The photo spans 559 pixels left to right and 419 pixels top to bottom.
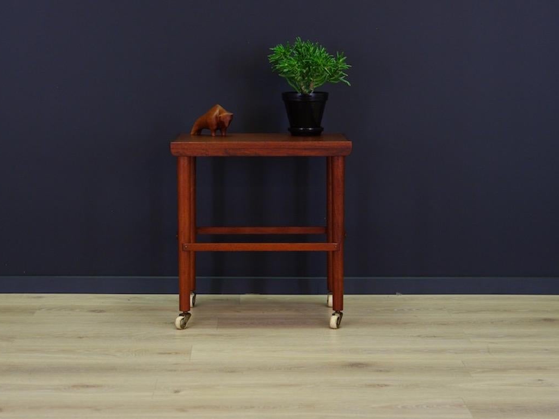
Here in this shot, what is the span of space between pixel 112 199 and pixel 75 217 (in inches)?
5.2

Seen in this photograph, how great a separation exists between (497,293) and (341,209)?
0.69 m

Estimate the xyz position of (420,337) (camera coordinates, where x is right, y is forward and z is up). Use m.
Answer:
(0.38, 2.40, -0.34)

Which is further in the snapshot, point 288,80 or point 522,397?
point 288,80

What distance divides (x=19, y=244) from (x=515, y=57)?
1653 mm

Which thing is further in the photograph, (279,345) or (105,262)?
(105,262)

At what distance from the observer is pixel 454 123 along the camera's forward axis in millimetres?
2783

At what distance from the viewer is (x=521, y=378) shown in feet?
6.88

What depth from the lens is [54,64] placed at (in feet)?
8.97

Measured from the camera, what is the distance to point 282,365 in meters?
2.17

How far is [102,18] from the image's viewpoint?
2.72m

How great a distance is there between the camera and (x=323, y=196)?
2.80 m

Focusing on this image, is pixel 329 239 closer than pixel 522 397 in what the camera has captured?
No

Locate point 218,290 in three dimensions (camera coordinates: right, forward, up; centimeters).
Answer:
(-19, 282, -26)

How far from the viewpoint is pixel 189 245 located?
8.01 ft

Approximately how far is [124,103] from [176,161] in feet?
0.79

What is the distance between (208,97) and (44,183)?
0.58 metres

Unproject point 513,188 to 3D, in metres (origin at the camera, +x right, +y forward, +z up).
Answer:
(0.73, 2.81, 0.07)

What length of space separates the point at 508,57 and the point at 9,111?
1.55 meters

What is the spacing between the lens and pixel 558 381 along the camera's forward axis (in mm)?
2081

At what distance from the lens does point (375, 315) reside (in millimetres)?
2602
